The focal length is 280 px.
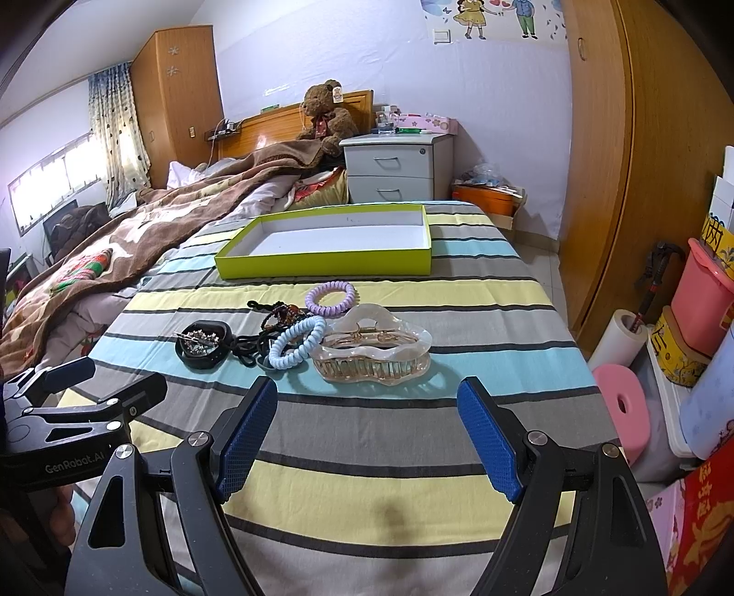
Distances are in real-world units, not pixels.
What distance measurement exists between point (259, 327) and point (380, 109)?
153.5cm

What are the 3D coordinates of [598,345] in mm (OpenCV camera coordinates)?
(710, 114, 635)

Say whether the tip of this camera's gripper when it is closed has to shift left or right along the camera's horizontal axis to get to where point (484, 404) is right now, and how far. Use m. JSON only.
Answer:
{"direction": "right", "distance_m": 0.042}

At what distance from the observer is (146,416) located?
18.3cm

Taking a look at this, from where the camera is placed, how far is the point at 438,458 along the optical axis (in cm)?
15.3

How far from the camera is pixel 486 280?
29.3cm

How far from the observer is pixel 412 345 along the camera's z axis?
183 millimetres

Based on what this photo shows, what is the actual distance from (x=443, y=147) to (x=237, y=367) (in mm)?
1206

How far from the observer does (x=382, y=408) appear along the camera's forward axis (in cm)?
18.8

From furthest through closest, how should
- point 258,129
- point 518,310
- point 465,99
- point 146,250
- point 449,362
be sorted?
1. point 258,129
2. point 465,99
3. point 146,250
4. point 518,310
5. point 449,362

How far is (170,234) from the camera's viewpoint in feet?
2.294

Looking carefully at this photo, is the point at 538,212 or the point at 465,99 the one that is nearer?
the point at 465,99

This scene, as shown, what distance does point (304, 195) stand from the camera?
41.58 inches

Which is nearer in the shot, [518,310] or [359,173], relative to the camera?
[518,310]

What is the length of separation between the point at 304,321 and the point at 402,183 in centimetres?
101.1

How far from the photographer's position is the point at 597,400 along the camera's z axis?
157 millimetres

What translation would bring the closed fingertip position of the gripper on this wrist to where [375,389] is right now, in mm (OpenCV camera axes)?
(6, 24, 72)

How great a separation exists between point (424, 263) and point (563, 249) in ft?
3.935

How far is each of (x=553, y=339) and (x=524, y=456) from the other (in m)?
0.195

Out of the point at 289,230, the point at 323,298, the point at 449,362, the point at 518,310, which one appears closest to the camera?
the point at 449,362

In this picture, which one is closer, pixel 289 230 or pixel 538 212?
pixel 289 230

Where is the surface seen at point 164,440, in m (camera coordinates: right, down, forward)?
(-0.162, 0.107, 0.167)

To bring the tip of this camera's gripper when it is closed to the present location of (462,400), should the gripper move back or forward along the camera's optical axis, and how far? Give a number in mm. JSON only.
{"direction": "back", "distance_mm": 19}

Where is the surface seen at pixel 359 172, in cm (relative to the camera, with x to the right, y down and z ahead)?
(-2.2, -58.3, 111.7)

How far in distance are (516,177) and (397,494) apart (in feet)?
4.997

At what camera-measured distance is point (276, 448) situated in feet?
0.549

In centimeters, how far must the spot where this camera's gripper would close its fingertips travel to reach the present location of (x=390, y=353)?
5.4
